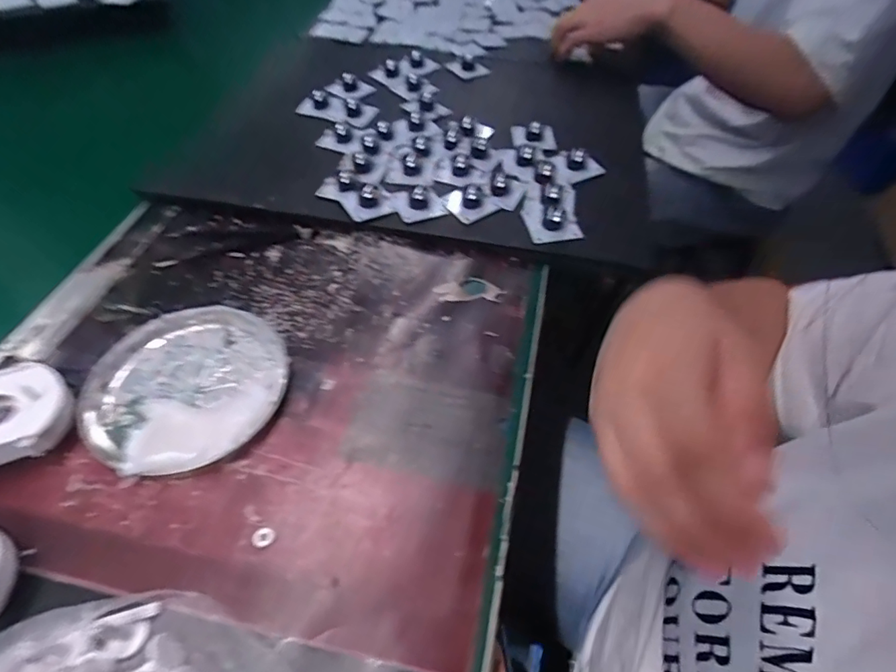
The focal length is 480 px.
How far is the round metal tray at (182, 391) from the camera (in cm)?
33.0
